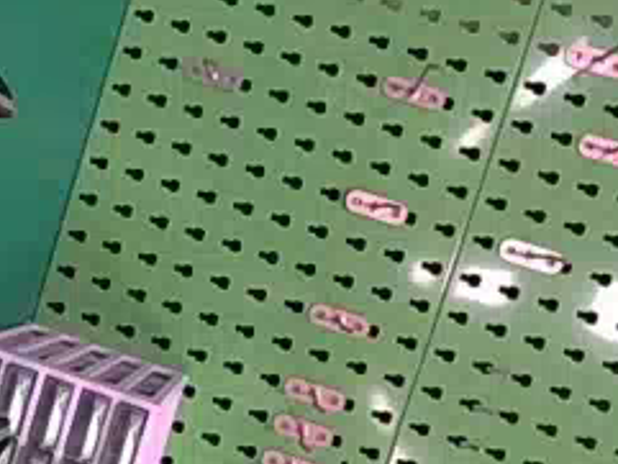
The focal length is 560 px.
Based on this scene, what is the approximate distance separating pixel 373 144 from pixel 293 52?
15.4 cm

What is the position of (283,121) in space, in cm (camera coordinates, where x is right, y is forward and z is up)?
(-3.5, 71.4, 14.0)

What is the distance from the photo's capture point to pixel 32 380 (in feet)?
1.78

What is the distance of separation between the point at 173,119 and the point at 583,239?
536mm

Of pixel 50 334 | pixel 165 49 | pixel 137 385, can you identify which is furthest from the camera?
pixel 165 49

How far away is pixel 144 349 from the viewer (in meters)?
0.70

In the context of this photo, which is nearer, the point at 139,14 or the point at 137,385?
the point at 137,385

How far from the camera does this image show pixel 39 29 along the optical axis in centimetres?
52.3

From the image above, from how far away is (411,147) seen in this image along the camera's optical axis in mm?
717

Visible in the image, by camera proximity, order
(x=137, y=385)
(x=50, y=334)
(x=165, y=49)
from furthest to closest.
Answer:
(x=165, y=49)
(x=50, y=334)
(x=137, y=385)

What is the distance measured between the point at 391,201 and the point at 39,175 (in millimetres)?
423

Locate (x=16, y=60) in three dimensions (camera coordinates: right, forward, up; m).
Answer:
(-0.274, 0.502, 0.162)

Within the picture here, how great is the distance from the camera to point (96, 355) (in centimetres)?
66.2

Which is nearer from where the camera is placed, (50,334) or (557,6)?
(50,334)

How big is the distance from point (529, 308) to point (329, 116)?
13.66 inches

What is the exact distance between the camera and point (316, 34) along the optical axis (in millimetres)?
718

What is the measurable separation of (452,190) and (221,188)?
11.56 inches

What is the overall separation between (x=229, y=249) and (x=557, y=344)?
42.8 cm

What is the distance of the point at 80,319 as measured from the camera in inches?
27.46

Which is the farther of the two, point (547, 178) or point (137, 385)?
point (547, 178)

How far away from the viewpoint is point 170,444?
698 millimetres

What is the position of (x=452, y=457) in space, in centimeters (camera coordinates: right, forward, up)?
(18.1, 70.7, -28.7)

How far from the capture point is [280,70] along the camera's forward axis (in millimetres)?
716
